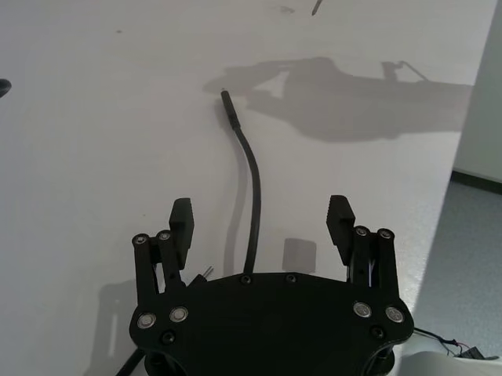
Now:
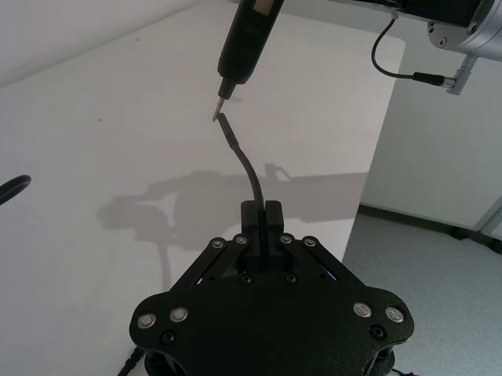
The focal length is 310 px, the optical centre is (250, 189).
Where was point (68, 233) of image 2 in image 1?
[81, 162]
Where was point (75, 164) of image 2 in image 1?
[91, 83]
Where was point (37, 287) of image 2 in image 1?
[44, 223]
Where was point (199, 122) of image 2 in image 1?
[238, 36]
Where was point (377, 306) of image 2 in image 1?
on the gripper
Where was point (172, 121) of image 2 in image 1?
[205, 35]
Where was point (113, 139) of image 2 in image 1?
[134, 56]
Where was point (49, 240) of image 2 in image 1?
[59, 169]
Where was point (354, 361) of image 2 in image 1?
on the gripper
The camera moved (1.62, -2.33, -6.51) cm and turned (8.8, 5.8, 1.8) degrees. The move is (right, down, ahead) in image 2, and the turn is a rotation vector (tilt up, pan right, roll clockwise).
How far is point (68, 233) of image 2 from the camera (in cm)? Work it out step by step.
In image 1: (81, 162)
Lens distortion: small
Without the rotation = (81, 162) rotated by (-8.8, -5.8, -1.8) degrees = (38, 216)
Shift in x = 38 − 68 = -30 px
Pixels from centre = 38 − 250 = -212 px
Depth = (focal length × move right − pixels from centre × move ahead) ÷ shift = (310 × 1.62 − (-212) × (-6.51)) ÷ (-30) = (502.2 − 1380.12) ÷ (-30) = -877.92 ÷ (-30) = 29.3 cm
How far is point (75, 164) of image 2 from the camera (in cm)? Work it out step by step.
In image 1: (91, 83)
Lens distortion: small
Without the rotation = (91, 83) rotated by (-8.8, -5.8, -1.8) degrees = (54, 135)
Shift in y = 135 − 164 = -29 px
Pixels from centre = 135 − 189 = -54 px
Depth = (focal length × move down − pixels from centre × move ahead) ÷ shift = (310 × (-2.33) − (-54) × (-6.51)) ÷ (-29) = (-722.3 − 351.54) ÷ (-29) = -1073.84 ÷ (-29) = 37.0 cm
